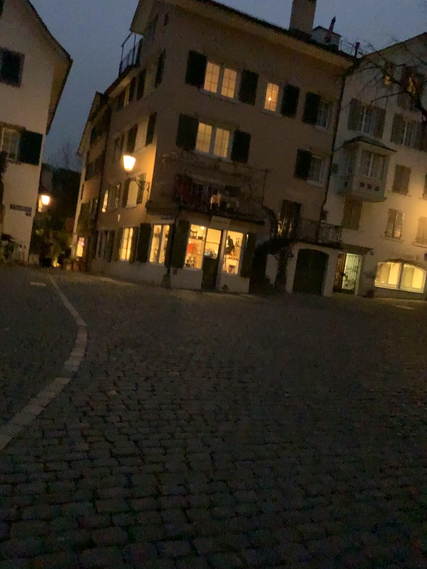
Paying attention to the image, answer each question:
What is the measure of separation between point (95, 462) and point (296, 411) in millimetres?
2076

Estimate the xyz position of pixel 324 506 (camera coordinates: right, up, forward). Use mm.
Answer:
(617, -1260, 2617)

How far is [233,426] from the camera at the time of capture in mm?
3693

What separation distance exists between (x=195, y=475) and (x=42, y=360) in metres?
2.55

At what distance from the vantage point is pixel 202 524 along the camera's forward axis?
2.29 meters

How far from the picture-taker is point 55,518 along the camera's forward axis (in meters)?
2.19

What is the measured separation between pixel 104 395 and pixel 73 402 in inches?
12.5

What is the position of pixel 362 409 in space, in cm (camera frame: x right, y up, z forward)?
(145, -127, 459)

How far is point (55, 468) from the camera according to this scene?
2.66 meters

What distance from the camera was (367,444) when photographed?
366 centimetres

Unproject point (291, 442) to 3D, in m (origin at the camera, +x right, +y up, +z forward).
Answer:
(0.58, -1.22, 3.52)

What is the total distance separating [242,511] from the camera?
8.07 feet

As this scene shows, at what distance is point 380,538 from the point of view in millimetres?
2357

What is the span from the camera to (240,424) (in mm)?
3762

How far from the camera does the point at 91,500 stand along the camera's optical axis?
238 centimetres
